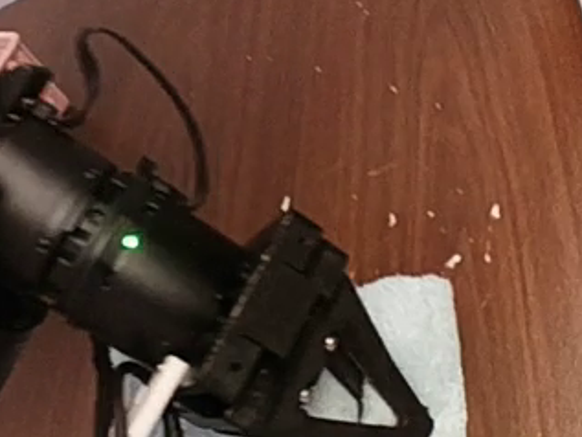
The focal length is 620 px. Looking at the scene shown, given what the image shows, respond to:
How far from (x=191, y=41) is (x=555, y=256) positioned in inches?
12.52

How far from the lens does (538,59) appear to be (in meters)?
0.328

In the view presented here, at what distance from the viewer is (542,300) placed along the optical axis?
263 millimetres

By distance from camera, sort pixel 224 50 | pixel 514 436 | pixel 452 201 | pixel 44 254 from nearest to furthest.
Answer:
1. pixel 44 254
2. pixel 514 436
3. pixel 452 201
4. pixel 224 50

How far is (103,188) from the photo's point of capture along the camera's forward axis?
0.195 meters

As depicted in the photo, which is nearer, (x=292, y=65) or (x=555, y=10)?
(x=555, y=10)

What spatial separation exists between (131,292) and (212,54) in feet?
0.966

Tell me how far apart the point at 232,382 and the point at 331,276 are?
0.048 meters

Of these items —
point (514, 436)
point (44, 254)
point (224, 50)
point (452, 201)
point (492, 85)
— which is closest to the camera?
point (44, 254)

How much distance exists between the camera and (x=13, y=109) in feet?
0.630

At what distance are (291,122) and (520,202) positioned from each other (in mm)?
151

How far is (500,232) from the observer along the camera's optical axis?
28.7 centimetres

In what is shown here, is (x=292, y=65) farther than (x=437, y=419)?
Yes

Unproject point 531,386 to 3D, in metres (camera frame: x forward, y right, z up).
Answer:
(0.246, 0.104, -0.071)

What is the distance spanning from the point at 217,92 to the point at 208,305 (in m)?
0.255

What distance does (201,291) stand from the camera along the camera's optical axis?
0.637 feet

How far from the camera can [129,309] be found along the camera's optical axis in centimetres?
18.9

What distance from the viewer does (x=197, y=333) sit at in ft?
0.633

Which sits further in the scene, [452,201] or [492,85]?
[492,85]

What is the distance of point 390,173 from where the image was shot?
33.0cm

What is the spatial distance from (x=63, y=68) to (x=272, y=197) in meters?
0.292

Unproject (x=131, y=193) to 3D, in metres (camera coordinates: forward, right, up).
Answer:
(0.196, -0.052, 0.008)

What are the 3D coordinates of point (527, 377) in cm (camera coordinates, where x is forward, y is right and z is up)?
(24.8, 10.3, -6.7)
